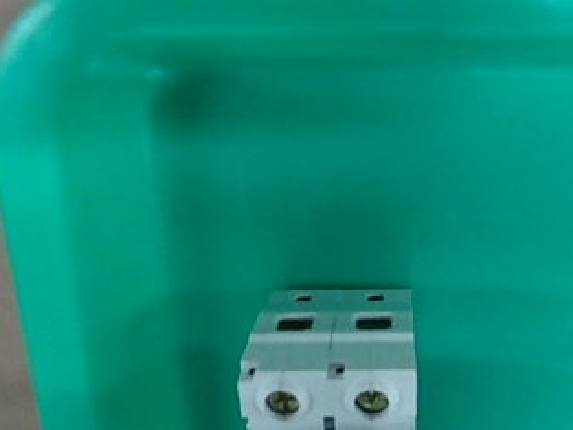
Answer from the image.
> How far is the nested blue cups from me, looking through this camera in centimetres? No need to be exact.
I can't tell, because I don't see any nested blue cups.
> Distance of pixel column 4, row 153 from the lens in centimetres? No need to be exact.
Around 16 centimetres.
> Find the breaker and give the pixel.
column 329, row 383
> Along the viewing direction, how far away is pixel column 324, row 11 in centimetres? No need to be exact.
The depth is 14 centimetres.
